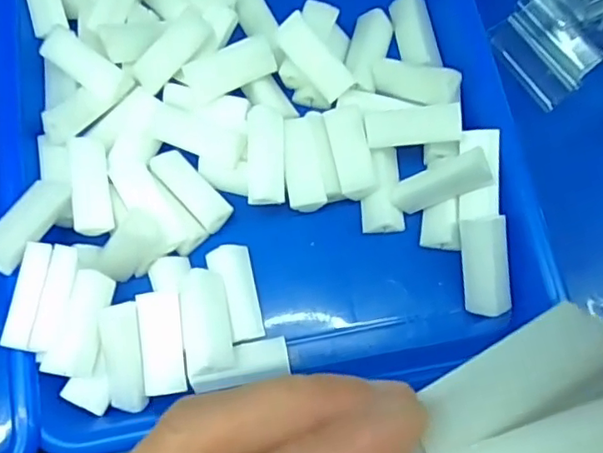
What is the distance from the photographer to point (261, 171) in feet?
0.944

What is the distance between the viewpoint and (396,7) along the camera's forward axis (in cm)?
33.3

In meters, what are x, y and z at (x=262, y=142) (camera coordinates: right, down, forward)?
(-0.019, -0.041, 0.290)

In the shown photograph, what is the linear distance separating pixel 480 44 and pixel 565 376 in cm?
23.2

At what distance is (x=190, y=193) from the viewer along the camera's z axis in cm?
29.5

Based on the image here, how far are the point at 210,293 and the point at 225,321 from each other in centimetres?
1.4

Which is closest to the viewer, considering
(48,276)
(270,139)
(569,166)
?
(48,276)

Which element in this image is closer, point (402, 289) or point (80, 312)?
point (80, 312)

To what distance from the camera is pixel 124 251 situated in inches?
10.71

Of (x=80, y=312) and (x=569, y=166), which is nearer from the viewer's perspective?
(x=80, y=312)

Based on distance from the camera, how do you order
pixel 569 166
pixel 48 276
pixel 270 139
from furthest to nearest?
pixel 569 166 → pixel 270 139 → pixel 48 276

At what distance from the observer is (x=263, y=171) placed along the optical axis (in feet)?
0.944

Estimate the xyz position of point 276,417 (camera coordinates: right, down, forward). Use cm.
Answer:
(-0.5, 4.0, 12.3)

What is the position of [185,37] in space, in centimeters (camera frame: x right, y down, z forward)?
(-6.0, -9.8, 30.6)

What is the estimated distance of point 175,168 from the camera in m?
0.301

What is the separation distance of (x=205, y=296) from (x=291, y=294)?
44 millimetres

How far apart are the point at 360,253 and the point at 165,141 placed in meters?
0.115

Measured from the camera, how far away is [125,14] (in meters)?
0.323

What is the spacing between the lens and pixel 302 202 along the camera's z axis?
290 mm

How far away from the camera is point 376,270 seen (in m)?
0.295

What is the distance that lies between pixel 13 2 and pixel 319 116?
0.174 metres

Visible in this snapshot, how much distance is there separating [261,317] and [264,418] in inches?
6.42

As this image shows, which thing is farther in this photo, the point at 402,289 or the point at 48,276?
the point at 402,289
